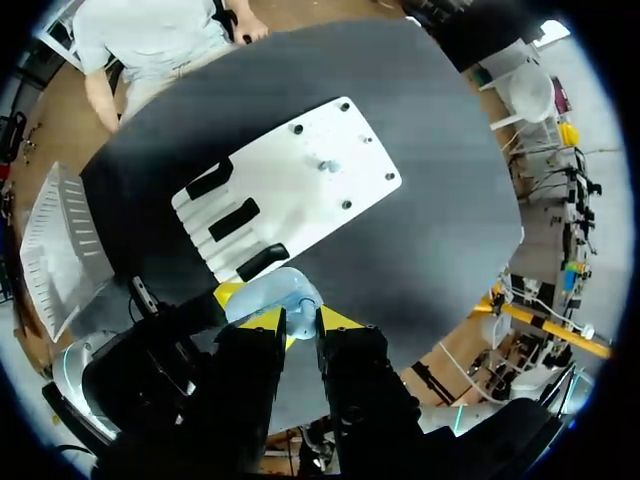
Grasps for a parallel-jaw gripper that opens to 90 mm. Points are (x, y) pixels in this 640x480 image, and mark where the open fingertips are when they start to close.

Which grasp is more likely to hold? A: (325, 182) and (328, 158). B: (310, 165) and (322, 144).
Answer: A

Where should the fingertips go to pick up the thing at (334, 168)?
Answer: [[319, 180], [332, 159]]

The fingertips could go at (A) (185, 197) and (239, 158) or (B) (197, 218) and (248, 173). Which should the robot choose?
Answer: A

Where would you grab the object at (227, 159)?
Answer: [[206, 168], [221, 194]]

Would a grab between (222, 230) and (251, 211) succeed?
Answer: No

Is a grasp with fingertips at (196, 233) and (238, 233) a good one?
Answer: No

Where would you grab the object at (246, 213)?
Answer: [[227, 205], [245, 234]]

